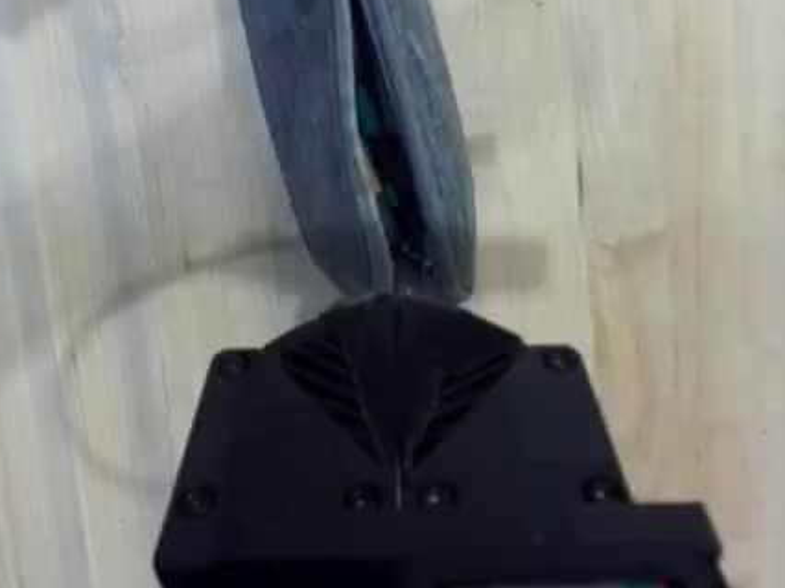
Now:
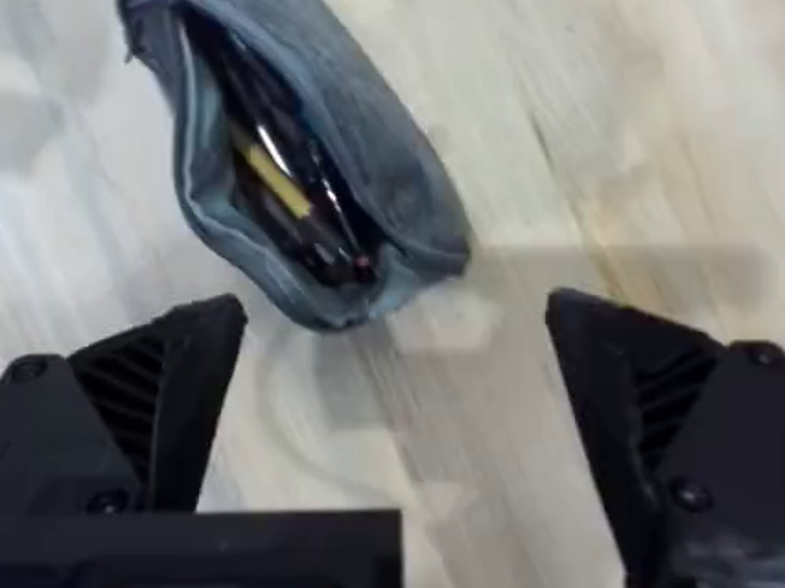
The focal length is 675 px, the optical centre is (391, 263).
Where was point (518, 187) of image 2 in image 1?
[545, 218]
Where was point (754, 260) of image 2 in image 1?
[721, 347]
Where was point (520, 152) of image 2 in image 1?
[557, 185]
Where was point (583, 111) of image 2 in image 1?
[623, 167]
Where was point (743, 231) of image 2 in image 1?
[720, 318]
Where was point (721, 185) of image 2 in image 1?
[715, 272]
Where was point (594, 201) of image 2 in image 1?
[607, 253]
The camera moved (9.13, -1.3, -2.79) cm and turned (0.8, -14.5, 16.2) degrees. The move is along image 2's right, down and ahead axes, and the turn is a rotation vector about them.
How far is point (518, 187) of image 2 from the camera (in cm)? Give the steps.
Same point in image 1: (545, 218)
Lens distortion: small
Without the rotation = (545, 218) rotated by (-0.8, 14.5, -16.2) degrees = (717, 153)
Parallax in x = 717 - 518 = 199 px
Pixels from centre = 717 - 391 = 326 px
Depth = (focal length * move right - pixels from centre * move ahead) / parallax = (675 * 9.13 - 326 * (-2.79)) / 199 = (6162.75 - (-909.54)) / 199 = 7072.29 / 199 = 35.5 cm
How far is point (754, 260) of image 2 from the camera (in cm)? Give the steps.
Same point in image 1: (721, 347)
Lens distortion: small
Without the rotation = (721, 347) rotated by (-0.8, 14.5, -16.2) degrees = (982, 233)
Parallax in x = 982 - 754 = 228 px
Pixels from centre = 982 - 391 = 591 px
Depth = (focal length * move right - pixels from centre * move ahead) / parallax = (675 * 9.13 - 591 * (-2.79)) / 228 = (6162.75 - (-1648.89)) / 228 = 7811.64 / 228 = 34.3 cm
